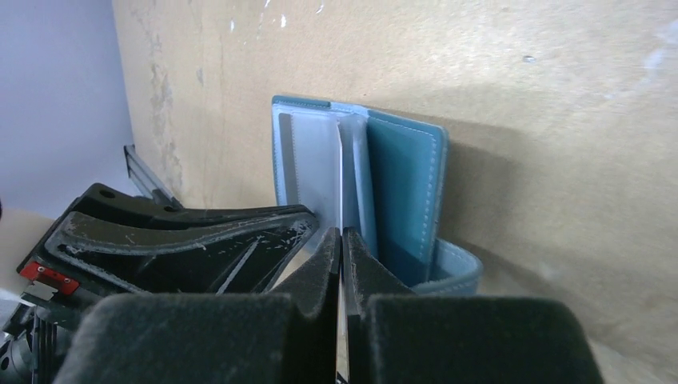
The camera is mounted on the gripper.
Prompt: Give the depth of the spot at pixel (284, 71) relative to the camera. Answer in millimeters.
Response: The estimated depth of the spot at pixel (284, 71) from the camera is 224 mm.

Prompt: Give the 3D distance separating the spot at pixel (222, 270) and the spot at pixel (284, 71). Answer in millimeters.
Response: From the spot at pixel (222, 270) to the spot at pixel (284, 71) it is 129 mm.

Prompt: Say the depth of the spot at pixel (150, 324). Answer in millimeters.
Response: The depth at the spot at pixel (150, 324) is 32 mm.

Prompt: How far away from the viewer does the spot at pixel (95, 201) sit in millimeters?
Response: The spot at pixel (95, 201) has a depth from the camera of 175 mm.

